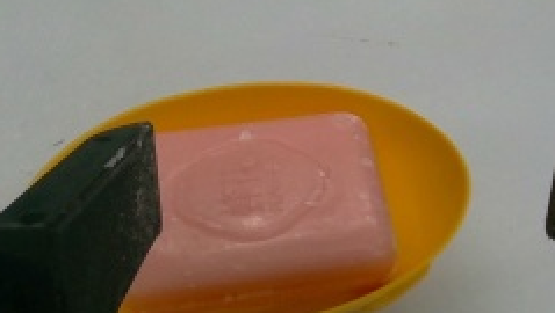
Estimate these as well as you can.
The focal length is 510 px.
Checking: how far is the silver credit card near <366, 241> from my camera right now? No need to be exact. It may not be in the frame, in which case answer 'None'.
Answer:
None
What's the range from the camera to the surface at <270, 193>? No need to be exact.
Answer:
6 inches
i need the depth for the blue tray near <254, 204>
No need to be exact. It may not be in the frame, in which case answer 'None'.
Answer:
None
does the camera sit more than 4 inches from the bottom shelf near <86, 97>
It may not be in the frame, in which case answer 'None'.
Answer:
None
